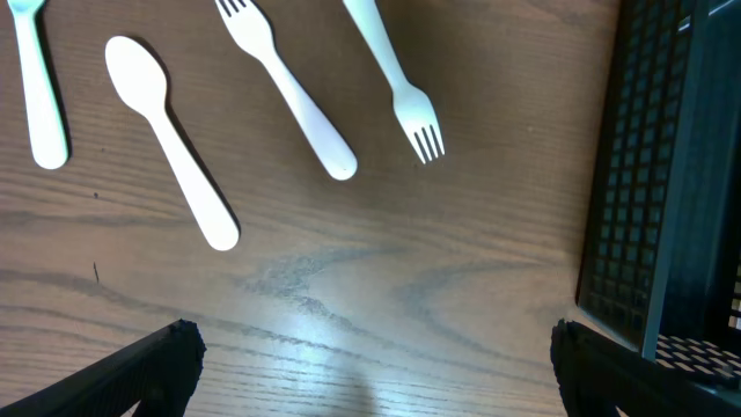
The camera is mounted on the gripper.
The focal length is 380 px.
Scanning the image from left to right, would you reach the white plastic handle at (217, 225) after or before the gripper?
before
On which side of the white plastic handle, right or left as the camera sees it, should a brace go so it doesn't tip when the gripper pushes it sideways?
left
